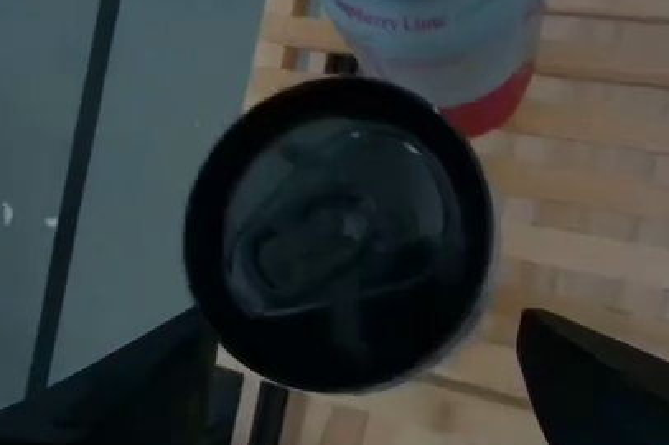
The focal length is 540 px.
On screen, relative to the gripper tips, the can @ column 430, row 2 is higher.
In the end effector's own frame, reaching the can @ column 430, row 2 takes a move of 0.5 inches right, 2.6 inches up and 1.6 inches forward.
